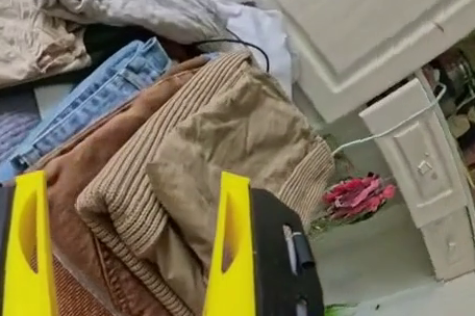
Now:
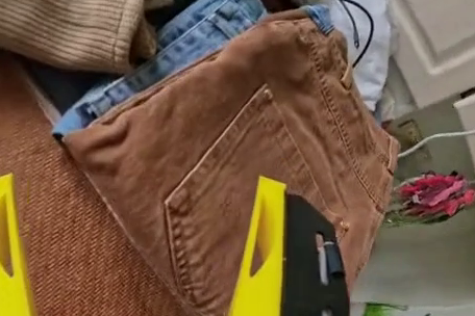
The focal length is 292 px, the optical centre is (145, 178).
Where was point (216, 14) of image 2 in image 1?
[126, 68]
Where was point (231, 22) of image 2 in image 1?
[140, 74]
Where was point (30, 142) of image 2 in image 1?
out of view
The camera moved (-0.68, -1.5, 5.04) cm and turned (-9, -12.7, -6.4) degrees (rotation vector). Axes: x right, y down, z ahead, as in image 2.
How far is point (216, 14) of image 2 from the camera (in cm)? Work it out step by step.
Same point in image 1: (126, 68)
Lens distortion: too large to triangulate
Depth by eye ≈ 33.4 cm
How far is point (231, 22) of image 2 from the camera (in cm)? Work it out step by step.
Same point in image 1: (140, 74)
Lens distortion: too large to triangulate
Depth by eye ≈ 33.6 cm
